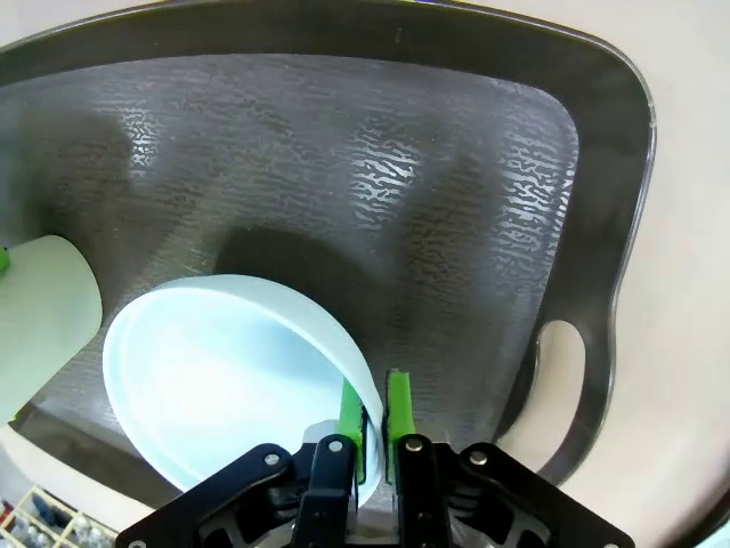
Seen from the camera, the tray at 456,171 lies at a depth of 14.0 cm.
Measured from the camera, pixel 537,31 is 10.0 cm away.
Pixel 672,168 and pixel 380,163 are 11.0 cm apart.
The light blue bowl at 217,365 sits 17.0 cm from the camera.
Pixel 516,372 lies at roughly 16.3 cm from the camera.
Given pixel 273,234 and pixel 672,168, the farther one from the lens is pixel 273,234.
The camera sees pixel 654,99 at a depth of 10.8 cm.
